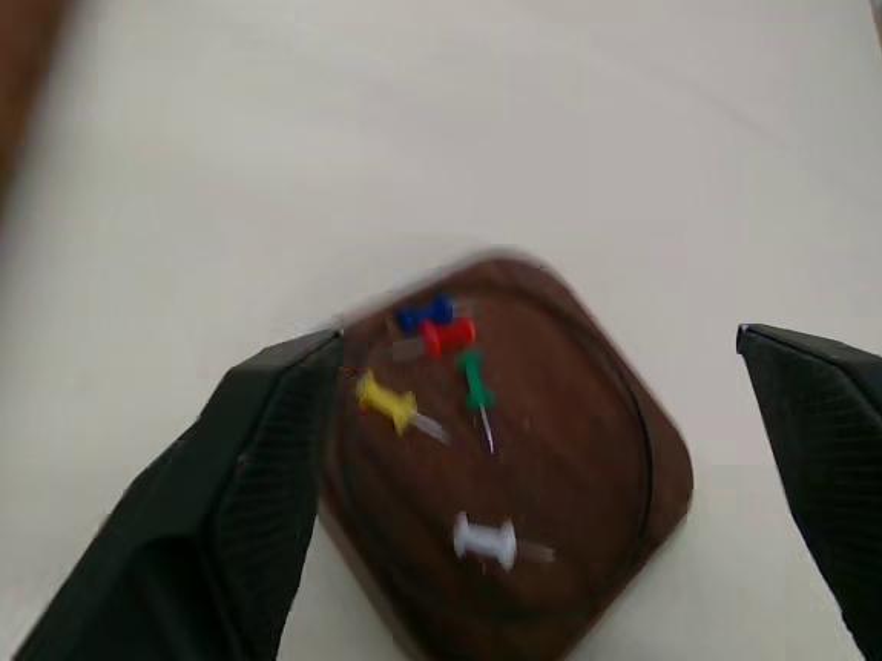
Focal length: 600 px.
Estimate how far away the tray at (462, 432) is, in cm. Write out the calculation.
Real span ≈ 10.0 cm
Edges: (371, 309), (600, 617)
Apparent span = √((600 − 371)² + (617 − 309)²) = 384 px
Distance from the camera = focal length × real span / apparent span = 600 × 10.0 / 384 = 15.6 cm
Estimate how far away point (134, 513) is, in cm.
5.9
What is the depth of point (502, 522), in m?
0.152
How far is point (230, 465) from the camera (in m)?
0.062
